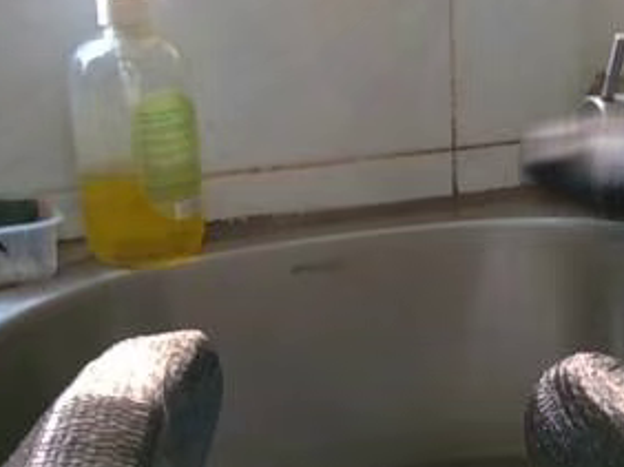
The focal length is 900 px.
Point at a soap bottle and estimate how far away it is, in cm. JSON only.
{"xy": [142, 133], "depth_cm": 48.9}
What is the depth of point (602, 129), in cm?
22.9
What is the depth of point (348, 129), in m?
0.592
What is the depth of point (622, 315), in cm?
53.9
